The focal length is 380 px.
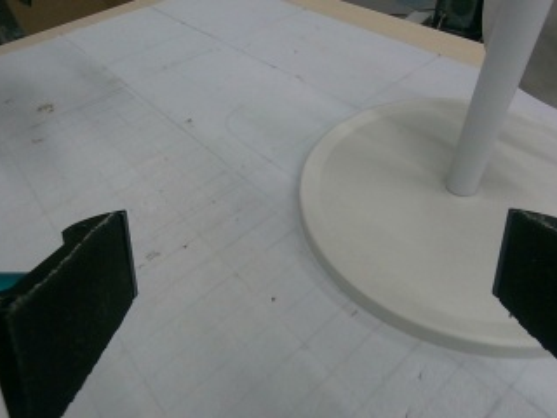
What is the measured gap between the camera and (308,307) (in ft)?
0.680

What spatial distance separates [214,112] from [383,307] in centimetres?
23.2

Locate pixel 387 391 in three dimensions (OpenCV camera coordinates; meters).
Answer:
(0.051, 0.085, 0.177)

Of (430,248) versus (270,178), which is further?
(270,178)

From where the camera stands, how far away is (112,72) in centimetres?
41.4

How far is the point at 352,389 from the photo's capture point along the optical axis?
178mm

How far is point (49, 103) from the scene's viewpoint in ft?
1.238

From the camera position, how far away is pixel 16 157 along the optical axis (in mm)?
319

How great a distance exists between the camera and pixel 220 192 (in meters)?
0.272

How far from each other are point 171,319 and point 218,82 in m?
0.254

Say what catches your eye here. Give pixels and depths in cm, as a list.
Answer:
- pole (489, 96): 19.2 cm

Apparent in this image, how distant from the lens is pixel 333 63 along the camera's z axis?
15.33 inches

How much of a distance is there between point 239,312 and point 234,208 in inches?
3.08

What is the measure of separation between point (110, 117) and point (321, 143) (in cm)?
20.3

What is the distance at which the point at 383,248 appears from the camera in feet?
0.715

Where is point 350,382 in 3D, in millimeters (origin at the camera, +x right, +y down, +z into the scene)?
(34, 82, 180)

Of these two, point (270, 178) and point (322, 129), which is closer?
point (270, 178)

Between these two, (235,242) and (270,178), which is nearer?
(235,242)
